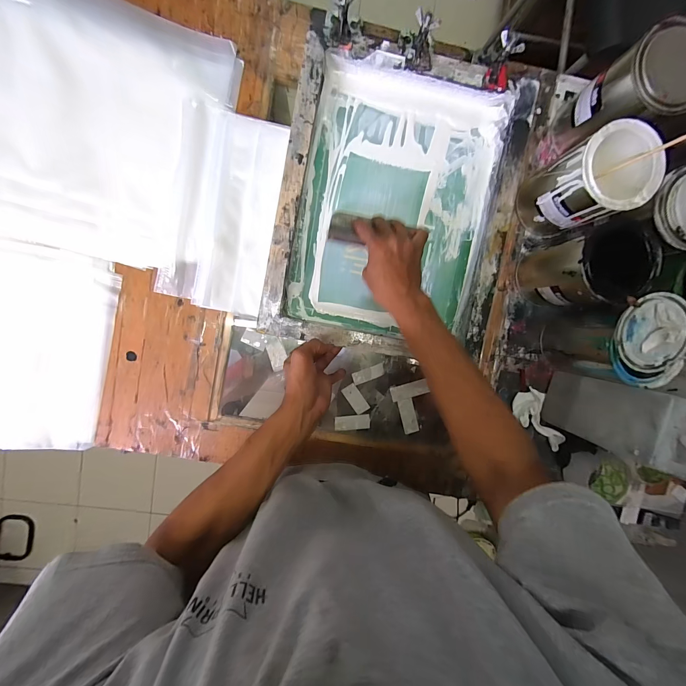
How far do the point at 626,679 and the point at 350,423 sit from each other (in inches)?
16.33

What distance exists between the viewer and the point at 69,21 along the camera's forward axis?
45.1 centimetres

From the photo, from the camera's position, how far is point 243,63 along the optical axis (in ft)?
1.62

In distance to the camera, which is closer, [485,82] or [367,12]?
[485,82]

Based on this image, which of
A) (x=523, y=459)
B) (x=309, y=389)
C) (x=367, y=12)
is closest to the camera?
(x=523, y=459)

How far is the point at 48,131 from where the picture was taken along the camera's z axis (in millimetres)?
459

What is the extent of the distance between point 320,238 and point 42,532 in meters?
1.93

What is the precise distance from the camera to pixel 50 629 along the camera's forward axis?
0.23m

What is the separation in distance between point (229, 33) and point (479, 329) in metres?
0.62

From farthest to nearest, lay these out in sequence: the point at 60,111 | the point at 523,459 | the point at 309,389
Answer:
the point at 60,111, the point at 309,389, the point at 523,459

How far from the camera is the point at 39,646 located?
21.9cm

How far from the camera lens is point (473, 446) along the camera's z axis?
13.69 inches

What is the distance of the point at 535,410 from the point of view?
0.55 metres

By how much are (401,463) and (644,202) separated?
0.52 metres

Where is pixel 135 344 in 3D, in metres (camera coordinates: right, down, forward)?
(-0.342, 0.003, 0.513)

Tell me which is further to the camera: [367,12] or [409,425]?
[367,12]

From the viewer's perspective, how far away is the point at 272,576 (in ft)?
0.81

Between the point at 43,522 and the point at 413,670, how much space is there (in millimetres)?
1986

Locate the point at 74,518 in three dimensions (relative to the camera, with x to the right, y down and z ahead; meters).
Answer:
(-1.232, 0.807, 1.424)

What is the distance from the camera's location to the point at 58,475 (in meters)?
1.36

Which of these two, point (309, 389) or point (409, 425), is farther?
point (409, 425)

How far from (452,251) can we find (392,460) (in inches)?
15.08

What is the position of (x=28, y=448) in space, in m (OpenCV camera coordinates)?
(-0.513, 0.172, 0.506)
